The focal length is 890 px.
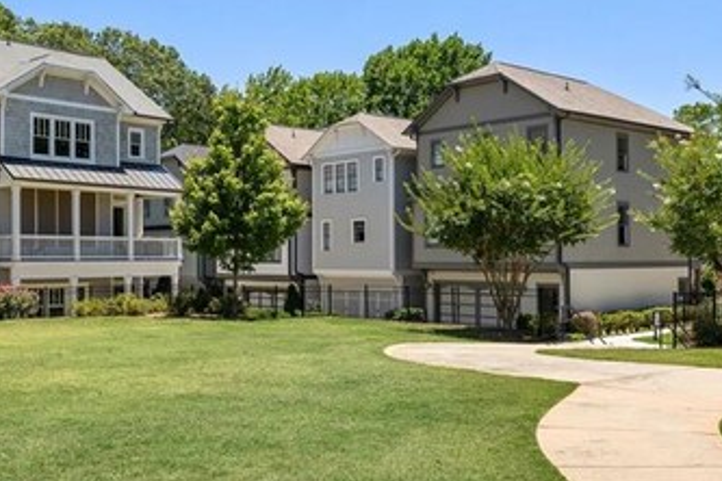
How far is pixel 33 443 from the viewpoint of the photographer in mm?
8251

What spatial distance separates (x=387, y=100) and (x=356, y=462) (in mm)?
54405

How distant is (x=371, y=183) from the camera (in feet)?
123

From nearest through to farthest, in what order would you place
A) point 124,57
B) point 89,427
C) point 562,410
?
point 89,427 < point 562,410 < point 124,57

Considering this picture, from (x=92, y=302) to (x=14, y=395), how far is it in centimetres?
1880

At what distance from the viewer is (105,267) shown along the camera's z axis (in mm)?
32036

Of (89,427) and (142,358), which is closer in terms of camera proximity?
(89,427)

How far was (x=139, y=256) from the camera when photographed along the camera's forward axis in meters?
33.6

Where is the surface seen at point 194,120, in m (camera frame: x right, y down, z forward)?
(-11.27, -8.12, 59.36)

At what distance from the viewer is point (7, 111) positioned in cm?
3035

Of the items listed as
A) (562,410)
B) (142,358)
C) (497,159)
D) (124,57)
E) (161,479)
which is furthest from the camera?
(124,57)

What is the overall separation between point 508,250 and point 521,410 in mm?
16402

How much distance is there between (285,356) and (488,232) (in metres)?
11.8

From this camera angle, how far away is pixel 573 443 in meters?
8.85

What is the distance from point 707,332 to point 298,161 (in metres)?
21.4

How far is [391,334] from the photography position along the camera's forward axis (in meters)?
23.6

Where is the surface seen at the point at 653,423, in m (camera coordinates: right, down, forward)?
(3.12, 1.96, 9.94)

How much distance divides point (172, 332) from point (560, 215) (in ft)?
38.5

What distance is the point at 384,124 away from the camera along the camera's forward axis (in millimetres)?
38716

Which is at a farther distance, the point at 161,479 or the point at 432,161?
the point at 432,161

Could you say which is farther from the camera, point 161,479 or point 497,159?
point 497,159

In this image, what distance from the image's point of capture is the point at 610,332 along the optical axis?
30187 mm

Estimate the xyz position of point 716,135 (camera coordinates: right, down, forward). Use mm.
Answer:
(9797, -2931, 25585)
